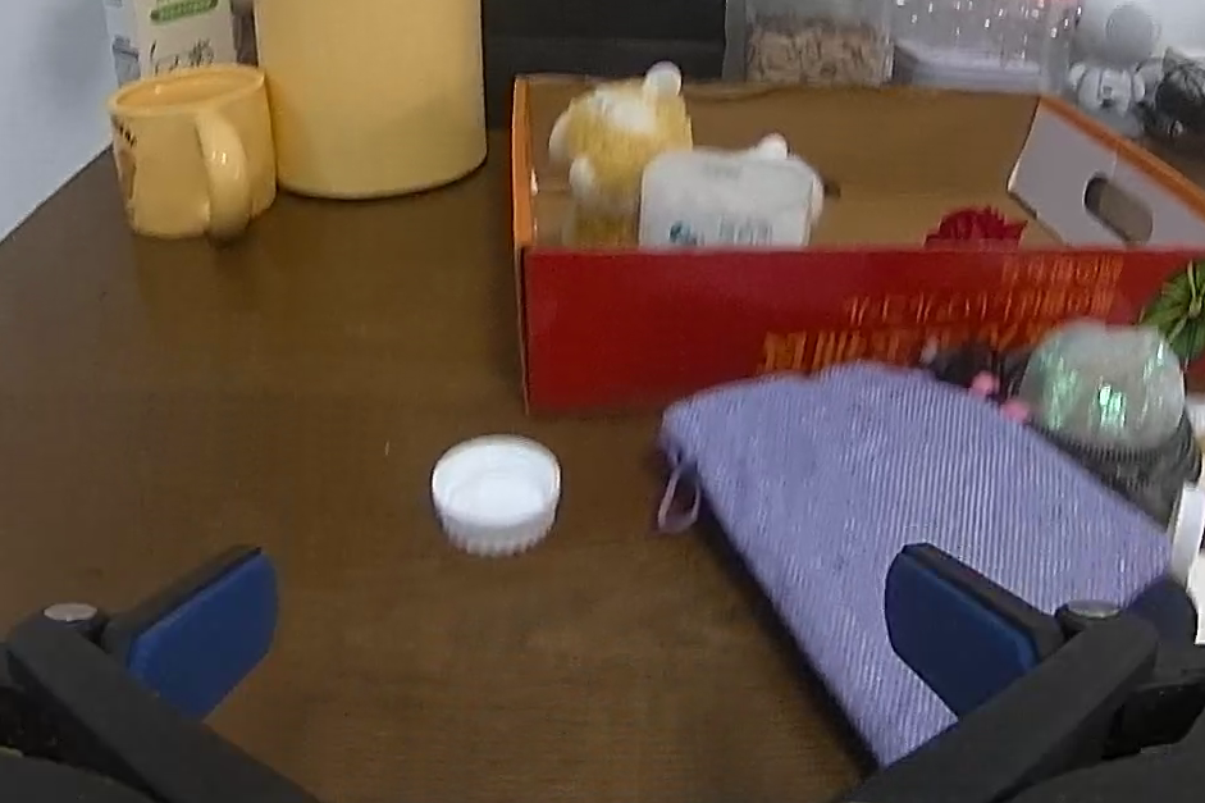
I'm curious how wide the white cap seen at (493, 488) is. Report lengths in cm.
Maybe 4.0 cm.
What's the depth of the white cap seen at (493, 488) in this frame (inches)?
About 11.8 in from the camera.
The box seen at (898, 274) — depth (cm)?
33.9 cm, roughly.
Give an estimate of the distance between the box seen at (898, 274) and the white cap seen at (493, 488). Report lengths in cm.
Around 16.5 cm.
